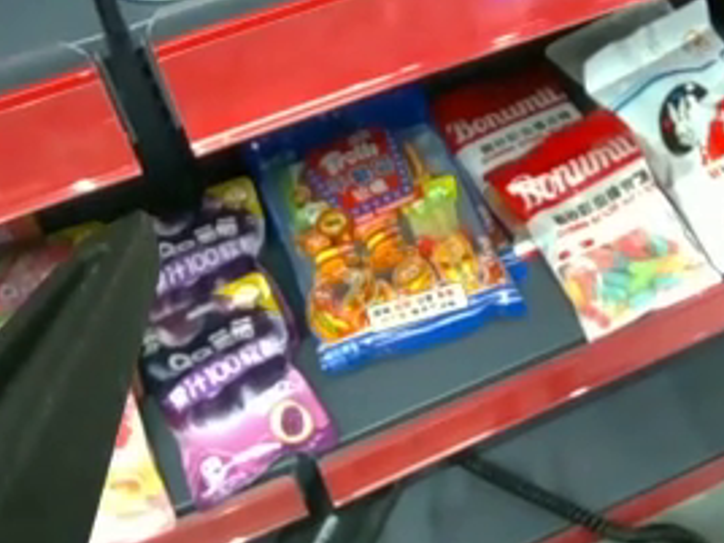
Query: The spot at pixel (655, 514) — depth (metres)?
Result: 1.052 m
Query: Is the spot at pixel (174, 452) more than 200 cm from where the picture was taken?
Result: no
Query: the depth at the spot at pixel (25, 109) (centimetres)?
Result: 29.3 cm
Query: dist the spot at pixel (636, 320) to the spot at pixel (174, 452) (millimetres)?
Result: 363 mm
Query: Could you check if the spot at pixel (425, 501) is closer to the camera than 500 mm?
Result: no
